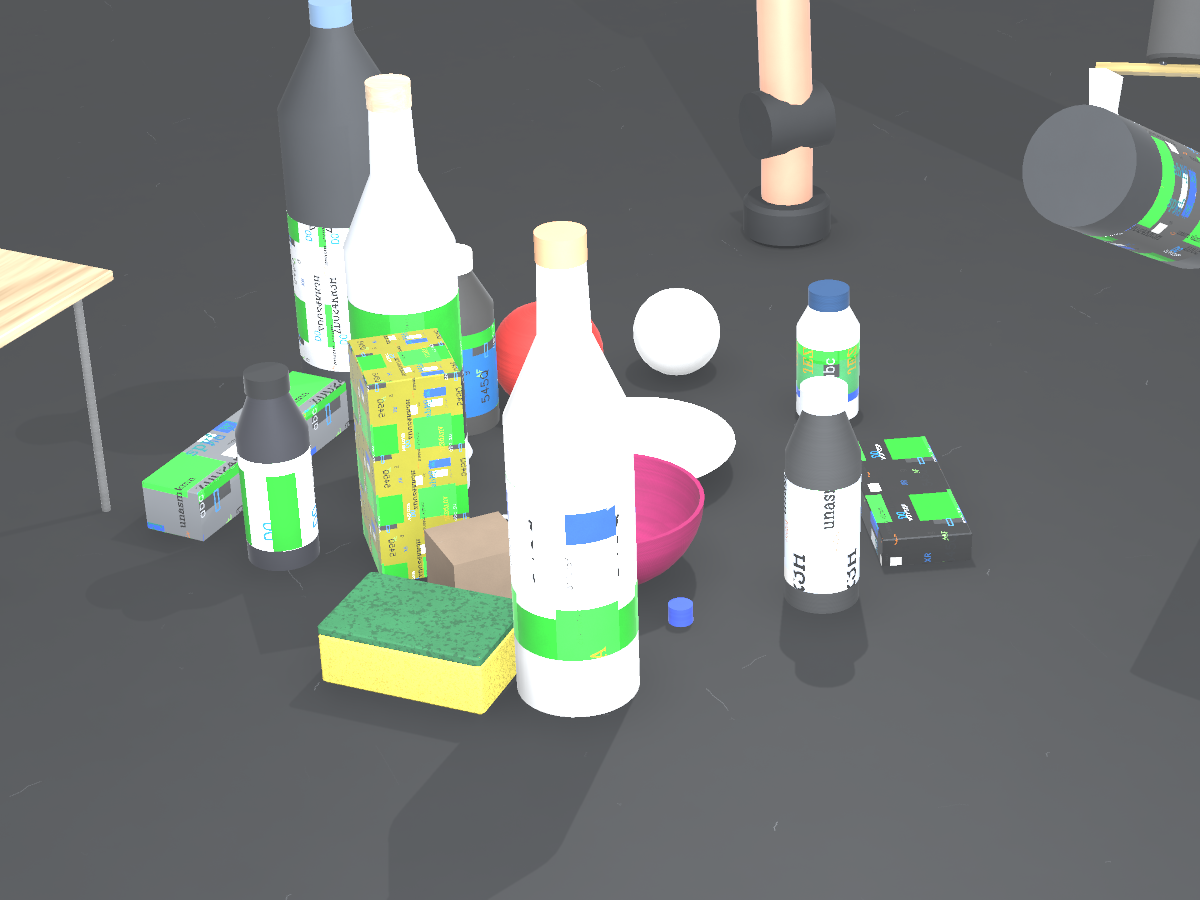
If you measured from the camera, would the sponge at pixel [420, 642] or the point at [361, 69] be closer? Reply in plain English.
That's the sponge at pixel [420, 642].
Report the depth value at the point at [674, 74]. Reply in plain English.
Around 2.55 m.
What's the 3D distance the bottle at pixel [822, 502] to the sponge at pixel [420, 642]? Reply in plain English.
~0.27 m
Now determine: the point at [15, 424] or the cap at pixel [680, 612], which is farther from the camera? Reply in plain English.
The point at [15, 424] is the more distant one.
